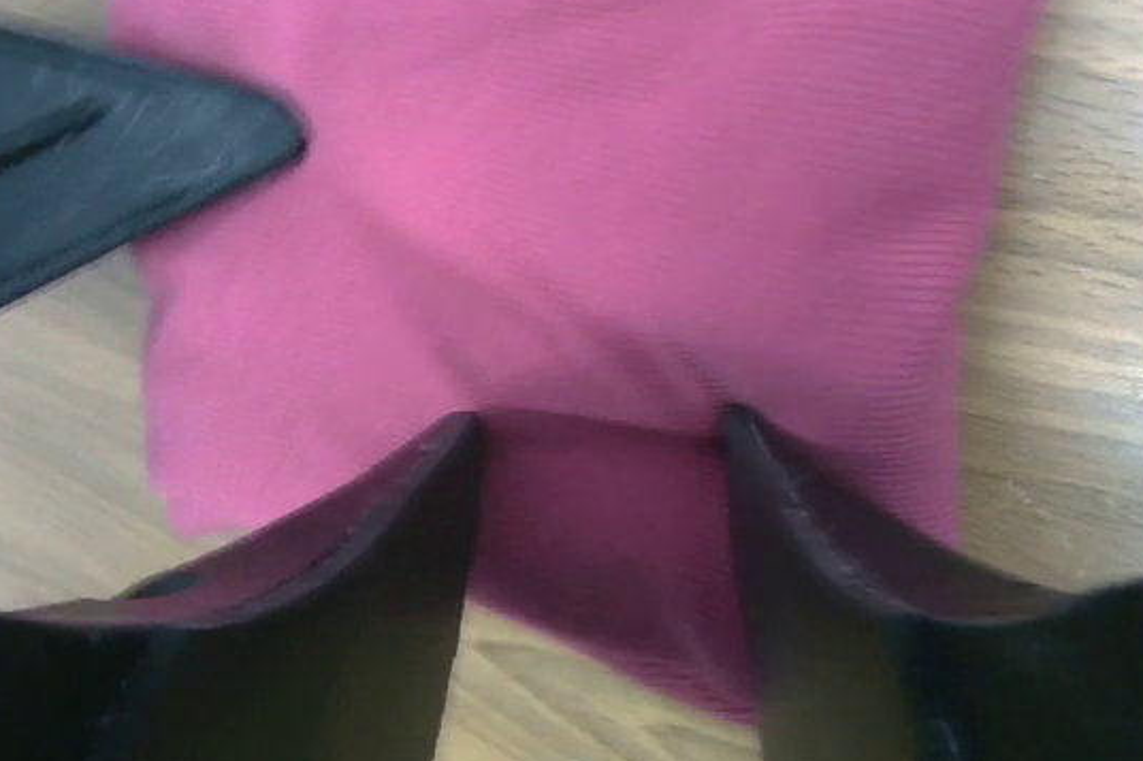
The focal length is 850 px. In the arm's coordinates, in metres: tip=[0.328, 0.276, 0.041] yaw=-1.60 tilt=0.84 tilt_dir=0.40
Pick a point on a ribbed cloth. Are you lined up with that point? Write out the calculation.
Ribbed cloth: pixel (649, 73)
Spot straight below the gripper: (605, 425)
Offset right in the picture ≈ 0.009 m
Offset up in the picture ≈ 0.060 m
Picture right, in the arm's axes = (cos(yaw), sin(yaw)) = (cos(-1.60), sin(-1.60)) = (-0.029, -1.000)
Picture up, in the arm's axes = (-sin(yaw), cos(yaw)) = (1.000, -0.029)
Move = offset right * picture right + offset up * picture up = 0.009 * (-0.029, -1.000) + 0.060 * (1.000, -0.029) = (0.060, -0.011) m
New position = tip + move = (0.328, 0.276) + (0.060, -0.011) = (0.388, 0.265) m
Distance to move = sqrt(0.060^2 + (-0.011)^2) = 0.061 m
Lined up (within 0.02 m)? 0.061 >= 0.02, so no
